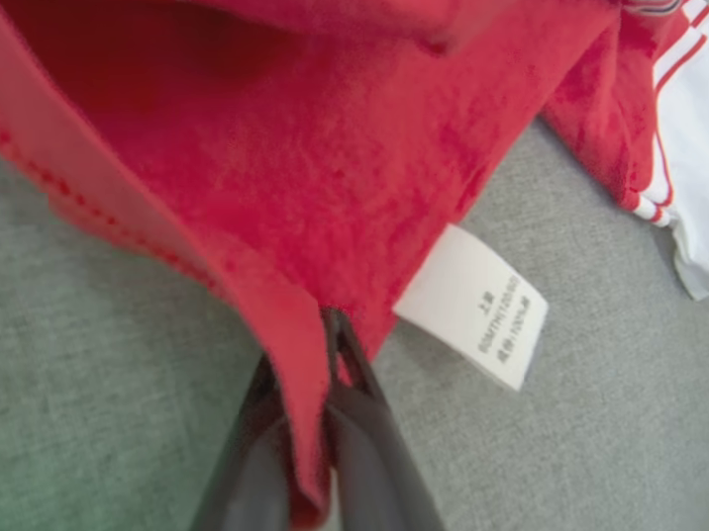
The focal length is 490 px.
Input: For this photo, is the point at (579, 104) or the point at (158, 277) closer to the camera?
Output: the point at (158, 277)
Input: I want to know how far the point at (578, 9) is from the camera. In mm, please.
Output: 164 millimeters
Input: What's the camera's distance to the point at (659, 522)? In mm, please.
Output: 165 millimeters
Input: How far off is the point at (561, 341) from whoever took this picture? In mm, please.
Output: 152 millimeters
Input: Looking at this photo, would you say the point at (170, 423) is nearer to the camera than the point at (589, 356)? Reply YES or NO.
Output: YES
